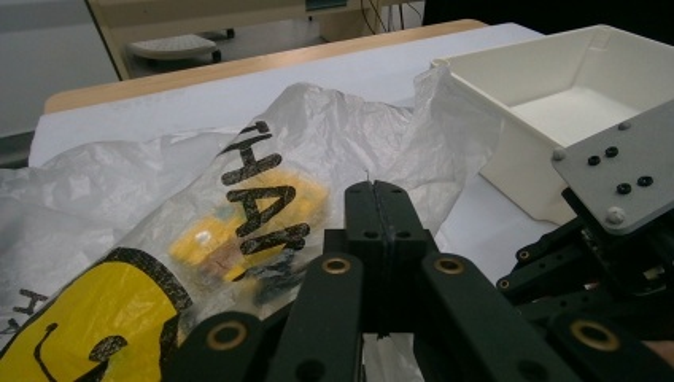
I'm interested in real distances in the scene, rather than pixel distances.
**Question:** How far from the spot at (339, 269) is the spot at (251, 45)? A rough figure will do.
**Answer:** 2.14 m.

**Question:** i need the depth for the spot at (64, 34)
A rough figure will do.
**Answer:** 1.12 m.

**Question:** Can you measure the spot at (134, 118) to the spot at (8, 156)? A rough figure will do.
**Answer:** 1.28 m.

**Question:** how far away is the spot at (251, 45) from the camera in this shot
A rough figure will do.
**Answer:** 1.98 m.

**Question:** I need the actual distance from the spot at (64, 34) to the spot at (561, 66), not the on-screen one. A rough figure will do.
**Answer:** 1.40 m.

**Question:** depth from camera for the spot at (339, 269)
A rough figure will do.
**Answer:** 0.07 m.

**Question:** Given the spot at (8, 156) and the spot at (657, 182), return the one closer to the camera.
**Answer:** The spot at (657, 182).

